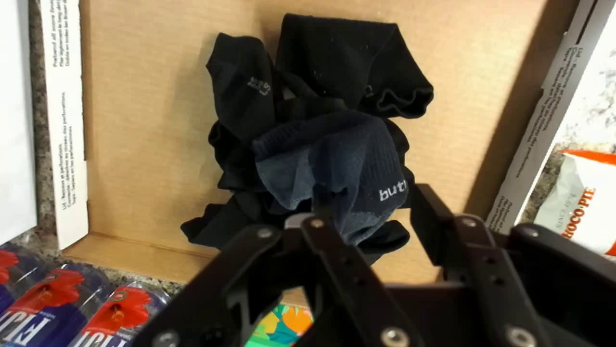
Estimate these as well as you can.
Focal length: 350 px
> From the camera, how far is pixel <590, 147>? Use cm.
31.3 cm.
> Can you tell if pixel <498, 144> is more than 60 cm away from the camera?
No.
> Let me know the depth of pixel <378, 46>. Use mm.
273 mm.
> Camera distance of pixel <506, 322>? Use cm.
7.2 cm.
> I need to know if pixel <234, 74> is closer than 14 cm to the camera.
No.
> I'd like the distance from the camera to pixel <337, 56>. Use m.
0.273 m.
